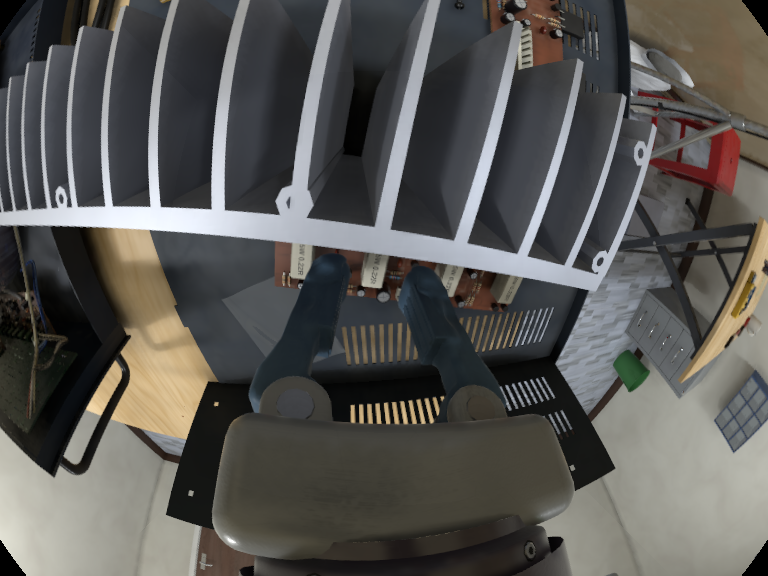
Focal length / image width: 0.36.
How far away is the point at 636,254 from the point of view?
1.067m

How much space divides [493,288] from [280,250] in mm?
131

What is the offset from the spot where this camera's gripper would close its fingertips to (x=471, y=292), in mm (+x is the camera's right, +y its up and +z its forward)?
(61, -6, 50)

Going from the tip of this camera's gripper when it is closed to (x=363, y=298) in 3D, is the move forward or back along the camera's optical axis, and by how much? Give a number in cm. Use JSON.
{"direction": "forward", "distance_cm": 4.9}

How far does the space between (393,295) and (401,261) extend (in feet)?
0.087

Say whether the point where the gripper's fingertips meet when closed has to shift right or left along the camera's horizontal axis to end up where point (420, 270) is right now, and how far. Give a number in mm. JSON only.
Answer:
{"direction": "right", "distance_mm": 19}

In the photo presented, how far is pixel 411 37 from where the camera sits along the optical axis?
30 mm

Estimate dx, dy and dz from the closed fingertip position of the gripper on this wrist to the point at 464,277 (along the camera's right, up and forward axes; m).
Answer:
(0.054, 0.004, 0.043)

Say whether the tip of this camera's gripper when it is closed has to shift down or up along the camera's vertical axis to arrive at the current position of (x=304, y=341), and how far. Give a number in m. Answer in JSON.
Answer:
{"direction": "down", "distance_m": 0.019}

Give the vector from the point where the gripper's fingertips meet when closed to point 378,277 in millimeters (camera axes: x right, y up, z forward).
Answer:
(1, 3, 21)

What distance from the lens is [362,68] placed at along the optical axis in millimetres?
102

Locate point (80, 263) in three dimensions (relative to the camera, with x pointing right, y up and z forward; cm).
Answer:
(-21.7, 1.8, 11.1)

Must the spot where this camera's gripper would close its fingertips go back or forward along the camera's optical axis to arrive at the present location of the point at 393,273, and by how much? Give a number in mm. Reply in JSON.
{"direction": "forward", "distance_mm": 34}

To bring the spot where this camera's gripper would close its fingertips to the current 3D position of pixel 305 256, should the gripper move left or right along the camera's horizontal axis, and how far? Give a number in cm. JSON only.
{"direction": "left", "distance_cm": 3.5}

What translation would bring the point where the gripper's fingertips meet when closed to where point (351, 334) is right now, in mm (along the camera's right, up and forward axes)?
(-18, -35, 64)

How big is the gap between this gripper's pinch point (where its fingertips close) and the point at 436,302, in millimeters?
31

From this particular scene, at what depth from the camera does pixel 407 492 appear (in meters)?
0.037

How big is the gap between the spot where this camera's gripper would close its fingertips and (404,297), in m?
0.015

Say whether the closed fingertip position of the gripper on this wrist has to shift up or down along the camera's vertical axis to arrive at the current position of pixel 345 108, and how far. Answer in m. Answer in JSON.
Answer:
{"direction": "up", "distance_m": 0.060}
